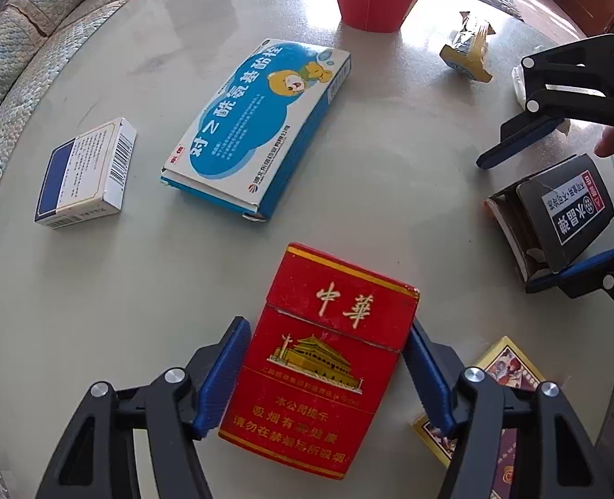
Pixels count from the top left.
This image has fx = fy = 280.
Estimate depth: the pale table seen at (100, 306). (in cm) Answer in JSON. Answer: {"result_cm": 13.2}
I'd like the distance from the camera to the point at (560, 231). (in cm) Answer in JSON. Answer: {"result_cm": 9.8}
Give the pixel coordinates of a yellow wrapper. Answer in JSON. Answer: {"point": [466, 52]}
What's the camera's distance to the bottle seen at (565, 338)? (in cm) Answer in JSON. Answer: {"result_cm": null}
Locate a red cigarette pack with one point. Answer in JSON. Answer: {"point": [323, 352]}
